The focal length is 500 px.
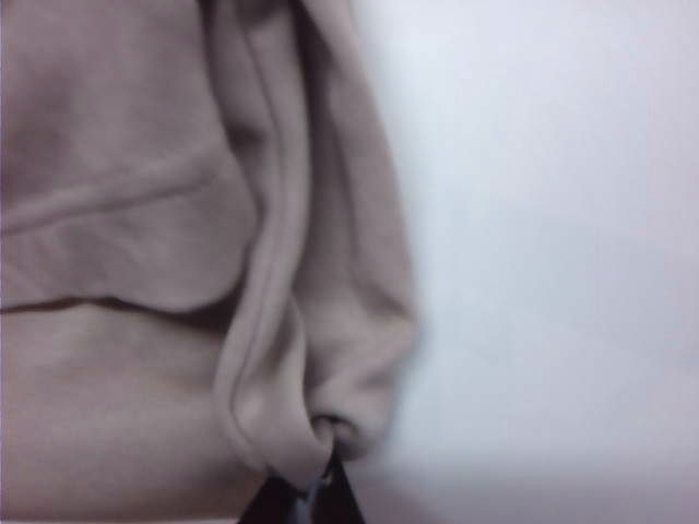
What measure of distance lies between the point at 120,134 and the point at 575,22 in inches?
3.46

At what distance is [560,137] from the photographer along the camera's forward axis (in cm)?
10.0

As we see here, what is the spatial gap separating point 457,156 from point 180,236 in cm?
5.9

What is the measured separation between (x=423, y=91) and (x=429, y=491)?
0.089m

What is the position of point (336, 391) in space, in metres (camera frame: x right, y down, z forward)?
(-0.004, 0.027, 0.104)

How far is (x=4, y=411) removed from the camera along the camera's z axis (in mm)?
137

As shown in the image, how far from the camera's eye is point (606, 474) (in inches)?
3.93

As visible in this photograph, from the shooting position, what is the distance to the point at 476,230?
10.6cm

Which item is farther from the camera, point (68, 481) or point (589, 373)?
point (68, 481)

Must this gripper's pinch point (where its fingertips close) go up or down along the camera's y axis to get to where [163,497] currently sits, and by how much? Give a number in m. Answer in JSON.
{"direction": "down", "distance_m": 0.021}

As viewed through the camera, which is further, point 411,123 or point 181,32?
point 411,123

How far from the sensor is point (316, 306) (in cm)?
10.8

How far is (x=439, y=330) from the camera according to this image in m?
0.109

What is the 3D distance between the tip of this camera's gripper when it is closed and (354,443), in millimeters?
15

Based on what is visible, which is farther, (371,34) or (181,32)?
(371,34)

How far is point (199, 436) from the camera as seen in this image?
117 millimetres

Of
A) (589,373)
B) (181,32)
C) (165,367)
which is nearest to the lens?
(181,32)

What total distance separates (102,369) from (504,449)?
0.101 meters

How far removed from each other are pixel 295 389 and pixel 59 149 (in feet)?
0.208

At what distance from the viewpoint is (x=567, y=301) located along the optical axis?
10.1 cm

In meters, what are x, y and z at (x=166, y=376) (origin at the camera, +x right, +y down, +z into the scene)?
(-0.047, 0.029, 0.125)

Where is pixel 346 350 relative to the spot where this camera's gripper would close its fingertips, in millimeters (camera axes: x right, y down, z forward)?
(7, -18, 11)

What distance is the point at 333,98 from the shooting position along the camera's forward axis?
10.1 cm

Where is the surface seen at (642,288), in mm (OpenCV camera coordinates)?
(56, 5, 97)

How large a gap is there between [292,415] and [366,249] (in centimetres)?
3.7

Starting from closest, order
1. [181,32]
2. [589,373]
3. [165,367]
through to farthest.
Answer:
[181,32], [589,373], [165,367]

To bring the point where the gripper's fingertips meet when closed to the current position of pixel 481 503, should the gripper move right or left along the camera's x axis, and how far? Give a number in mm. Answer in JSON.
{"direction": "right", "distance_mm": 36}
